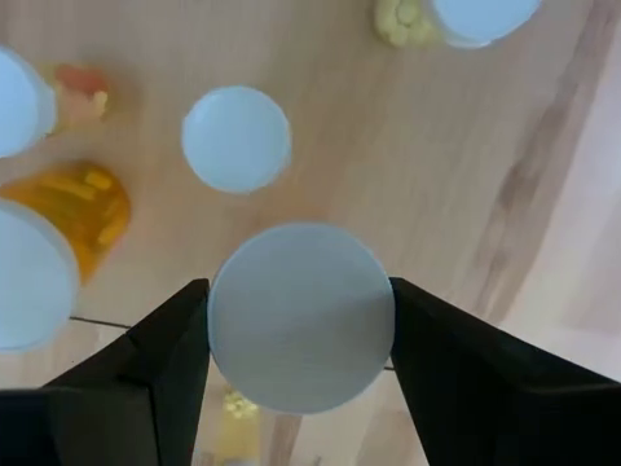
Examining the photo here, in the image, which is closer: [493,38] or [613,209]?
[493,38]

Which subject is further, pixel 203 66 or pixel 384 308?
pixel 203 66

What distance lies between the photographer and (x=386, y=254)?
0.183 m

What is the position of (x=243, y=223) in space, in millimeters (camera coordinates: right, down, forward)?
(-28, -4, 172)

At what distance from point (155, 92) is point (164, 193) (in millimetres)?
39

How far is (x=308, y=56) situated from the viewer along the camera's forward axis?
15.2cm

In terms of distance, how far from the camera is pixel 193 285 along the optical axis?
0.326 feet

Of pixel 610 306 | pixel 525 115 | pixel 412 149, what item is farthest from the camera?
pixel 610 306

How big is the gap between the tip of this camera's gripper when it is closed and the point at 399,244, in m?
0.083

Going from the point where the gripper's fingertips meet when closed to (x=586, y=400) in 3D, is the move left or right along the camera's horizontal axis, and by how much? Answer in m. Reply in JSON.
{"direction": "right", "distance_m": 0.034}

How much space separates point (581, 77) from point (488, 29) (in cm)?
14.6

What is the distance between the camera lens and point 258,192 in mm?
168

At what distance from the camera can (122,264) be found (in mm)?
172

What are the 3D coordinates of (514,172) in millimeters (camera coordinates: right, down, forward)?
(103, -31, 224)

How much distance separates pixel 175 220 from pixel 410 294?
106mm

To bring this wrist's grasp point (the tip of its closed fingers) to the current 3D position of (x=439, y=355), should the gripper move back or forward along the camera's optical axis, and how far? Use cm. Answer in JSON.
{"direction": "back", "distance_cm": 2.4}

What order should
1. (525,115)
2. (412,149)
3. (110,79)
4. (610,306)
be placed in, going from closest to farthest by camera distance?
1. (110,79)
2. (412,149)
3. (525,115)
4. (610,306)

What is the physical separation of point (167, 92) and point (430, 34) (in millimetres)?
96

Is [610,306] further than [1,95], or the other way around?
[610,306]

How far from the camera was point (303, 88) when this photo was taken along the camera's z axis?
156mm

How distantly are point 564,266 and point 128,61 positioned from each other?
0.243 meters

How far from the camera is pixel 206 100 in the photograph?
9.7cm

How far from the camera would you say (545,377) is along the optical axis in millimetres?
66

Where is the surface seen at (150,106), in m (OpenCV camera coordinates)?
(-0.060, -0.047, 0.152)

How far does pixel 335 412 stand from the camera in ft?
0.875

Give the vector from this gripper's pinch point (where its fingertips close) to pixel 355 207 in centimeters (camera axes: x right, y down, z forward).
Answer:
(1.9, -2.8, 6.5)

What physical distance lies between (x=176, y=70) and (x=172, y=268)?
0.080m
